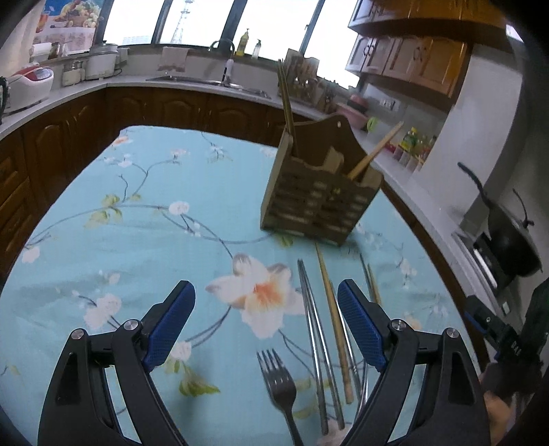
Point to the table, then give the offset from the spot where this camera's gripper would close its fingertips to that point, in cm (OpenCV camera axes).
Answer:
[120,223], offset (-18.8, -3.7, 10.1)

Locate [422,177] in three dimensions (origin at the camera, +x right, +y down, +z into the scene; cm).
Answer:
(74.3, -22.2, 77.2)

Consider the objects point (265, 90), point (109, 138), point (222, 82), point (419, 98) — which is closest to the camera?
point (419, 98)

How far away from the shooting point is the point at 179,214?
0.916ft

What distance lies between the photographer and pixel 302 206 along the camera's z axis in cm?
28.6

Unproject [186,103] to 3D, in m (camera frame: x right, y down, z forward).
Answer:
(-0.452, -0.703, 1.019)

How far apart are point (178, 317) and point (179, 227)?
0.629ft

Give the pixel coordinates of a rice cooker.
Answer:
(27,86)

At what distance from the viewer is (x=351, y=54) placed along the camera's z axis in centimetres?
126.8

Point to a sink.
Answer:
(213, 82)

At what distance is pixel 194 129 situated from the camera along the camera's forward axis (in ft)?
3.73

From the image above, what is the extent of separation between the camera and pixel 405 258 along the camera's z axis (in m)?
0.37

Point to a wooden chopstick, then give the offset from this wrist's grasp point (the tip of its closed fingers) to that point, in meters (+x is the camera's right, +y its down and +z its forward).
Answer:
(335, 326), offset (0.082, 0.083, 0.086)

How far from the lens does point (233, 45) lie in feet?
3.95

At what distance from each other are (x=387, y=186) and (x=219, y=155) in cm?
55.6

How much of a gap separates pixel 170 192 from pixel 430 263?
1.873 ft

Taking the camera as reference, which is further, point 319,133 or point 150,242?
point 319,133

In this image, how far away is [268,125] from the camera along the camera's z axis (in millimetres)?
1176

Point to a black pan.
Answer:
(511, 244)

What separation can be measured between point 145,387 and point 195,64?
1.86 meters

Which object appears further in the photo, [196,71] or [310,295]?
[196,71]

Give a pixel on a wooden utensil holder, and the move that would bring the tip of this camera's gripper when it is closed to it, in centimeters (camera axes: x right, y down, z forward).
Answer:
(319,202), offset (7.5, -6.5, 15.1)

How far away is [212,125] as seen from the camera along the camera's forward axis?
3.734ft
